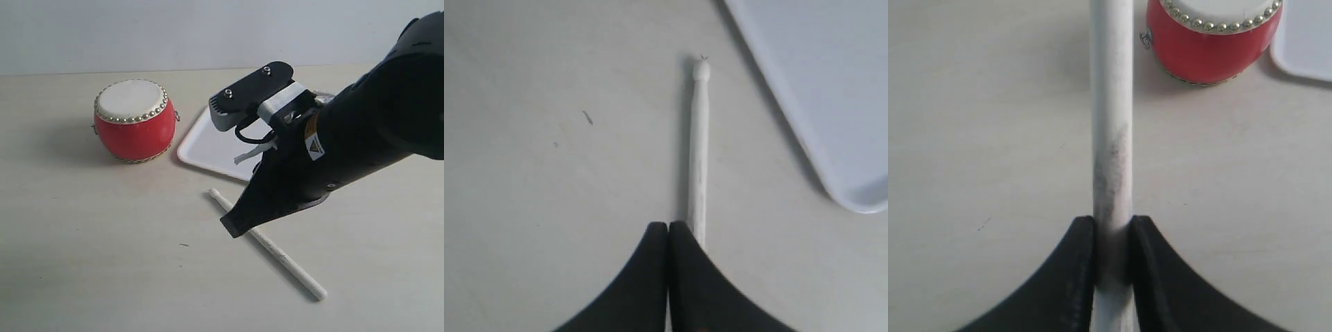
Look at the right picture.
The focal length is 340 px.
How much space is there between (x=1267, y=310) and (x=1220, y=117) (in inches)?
7.76

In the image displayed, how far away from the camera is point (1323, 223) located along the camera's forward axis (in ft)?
1.110

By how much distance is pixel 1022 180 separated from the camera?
372 millimetres

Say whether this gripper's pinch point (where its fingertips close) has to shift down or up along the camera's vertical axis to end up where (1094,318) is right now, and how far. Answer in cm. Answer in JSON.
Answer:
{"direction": "down", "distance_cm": 2.4}

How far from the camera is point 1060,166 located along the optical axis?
0.376 metres

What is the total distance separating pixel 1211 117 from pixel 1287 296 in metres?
0.192

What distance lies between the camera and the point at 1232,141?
1.232 feet

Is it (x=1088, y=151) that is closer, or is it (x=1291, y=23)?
(x=1088, y=151)

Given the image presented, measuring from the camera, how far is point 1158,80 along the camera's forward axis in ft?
1.341

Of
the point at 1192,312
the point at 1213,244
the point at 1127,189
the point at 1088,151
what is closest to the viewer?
the point at 1192,312

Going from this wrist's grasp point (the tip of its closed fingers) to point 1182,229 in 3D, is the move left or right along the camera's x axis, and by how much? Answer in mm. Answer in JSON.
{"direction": "right", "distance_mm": 73}

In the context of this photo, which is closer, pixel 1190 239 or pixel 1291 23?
pixel 1190 239

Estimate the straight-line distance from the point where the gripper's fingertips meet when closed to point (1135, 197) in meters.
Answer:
0.242

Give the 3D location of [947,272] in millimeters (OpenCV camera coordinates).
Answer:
(-159, 121, 342)

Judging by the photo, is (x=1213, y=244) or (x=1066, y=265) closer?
(x=1066, y=265)

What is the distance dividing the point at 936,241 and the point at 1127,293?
30.5 cm

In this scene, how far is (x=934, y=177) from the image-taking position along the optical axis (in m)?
0.379

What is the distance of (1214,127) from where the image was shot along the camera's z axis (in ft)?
1.255

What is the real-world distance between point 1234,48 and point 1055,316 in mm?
326

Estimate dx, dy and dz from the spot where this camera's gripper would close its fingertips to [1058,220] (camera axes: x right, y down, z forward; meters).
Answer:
(-0.053, 0.040, 0.235)

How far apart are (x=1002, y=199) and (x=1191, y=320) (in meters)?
0.331

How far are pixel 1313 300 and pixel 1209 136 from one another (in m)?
0.182

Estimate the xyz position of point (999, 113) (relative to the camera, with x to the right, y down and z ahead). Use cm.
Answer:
(-12.8, -4.4, 40.5)

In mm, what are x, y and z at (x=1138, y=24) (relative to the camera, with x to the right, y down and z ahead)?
(39, -163, 441)

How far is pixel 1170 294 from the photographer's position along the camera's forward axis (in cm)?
7.1

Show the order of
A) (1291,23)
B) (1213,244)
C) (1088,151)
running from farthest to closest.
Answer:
(1291,23) > (1088,151) > (1213,244)

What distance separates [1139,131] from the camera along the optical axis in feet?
1.268
